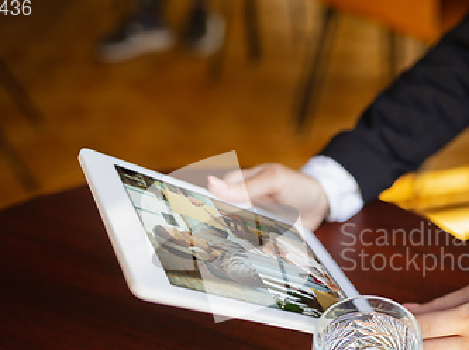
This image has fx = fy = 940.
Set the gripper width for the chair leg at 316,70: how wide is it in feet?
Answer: 0.1 feet wide.
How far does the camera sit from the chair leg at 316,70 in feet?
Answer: Close to 6.4 feet.
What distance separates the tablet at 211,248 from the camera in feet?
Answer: It's about 2.2 feet away.
